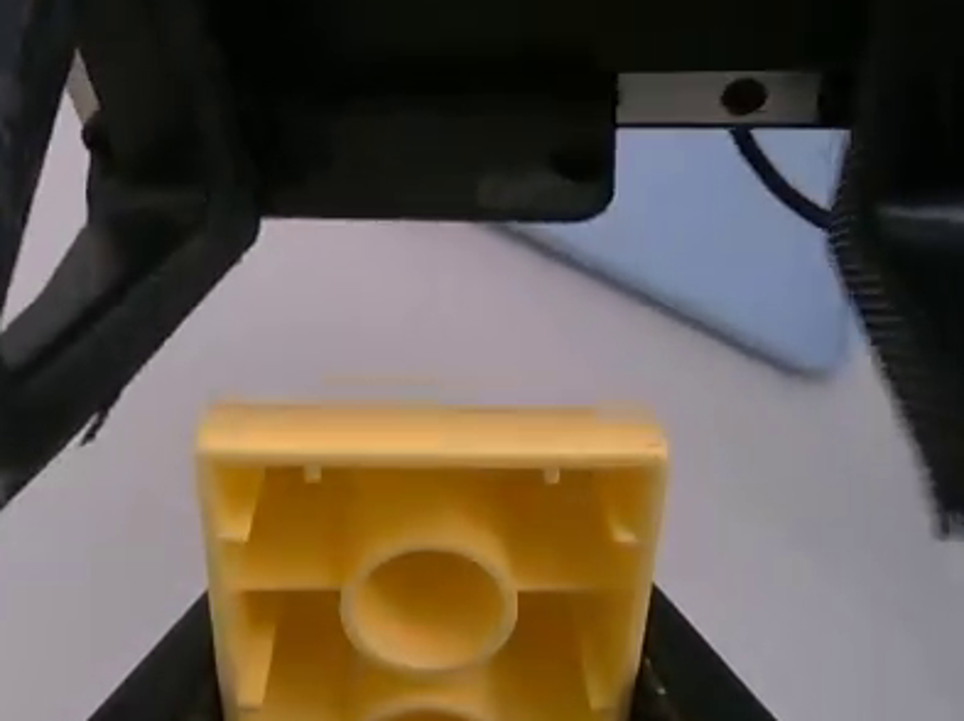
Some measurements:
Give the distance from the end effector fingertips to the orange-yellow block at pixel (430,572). About 22 mm.
